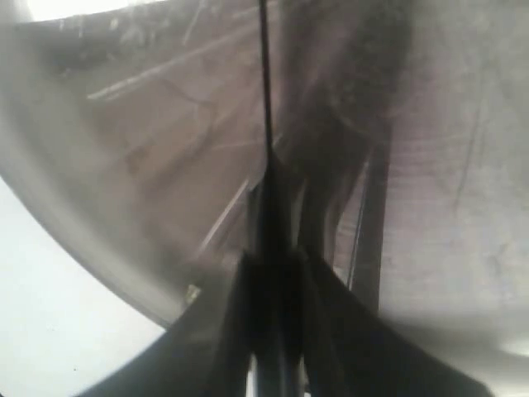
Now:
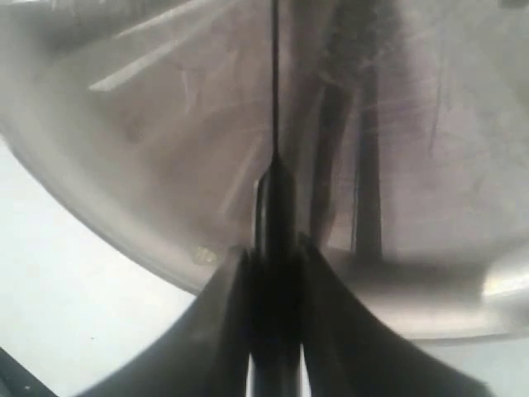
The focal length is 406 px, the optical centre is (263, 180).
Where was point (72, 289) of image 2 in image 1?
[54, 317]
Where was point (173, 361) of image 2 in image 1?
on the gripper
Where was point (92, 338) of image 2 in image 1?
[73, 369]
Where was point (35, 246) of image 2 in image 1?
[17, 270]
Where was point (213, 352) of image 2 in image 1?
on the gripper
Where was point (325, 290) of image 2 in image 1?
on the gripper
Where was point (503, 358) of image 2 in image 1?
out of view
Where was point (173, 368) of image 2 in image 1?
on the gripper
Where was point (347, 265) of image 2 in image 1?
hidden
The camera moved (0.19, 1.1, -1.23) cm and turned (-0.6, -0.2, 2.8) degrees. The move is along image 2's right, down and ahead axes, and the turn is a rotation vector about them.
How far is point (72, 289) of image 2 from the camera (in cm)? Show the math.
Same point in image 1: (54, 317)
Lens distortion: small
With the camera's turn undone = (54, 317) rotated by (0.6, 0.2, -2.8) degrees = (63, 322)
Parallax in y = 322 − 289 = 33 px
Pixels from centre = 322 − 180 = 142 px
Depth = (focal length × move down − pixels from centre × move ahead) ÷ parallax = (406 × 1.1 − 142 × (-1.23)) ÷ 33 = (446.6 − (-174.66)) ÷ 33 = 621.26 ÷ 33 = 18.8 cm
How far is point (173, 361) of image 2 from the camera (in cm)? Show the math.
Same point in image 1: it moves with the camera, so can't triangulate
Depth by eye ≈ 6.8 cm
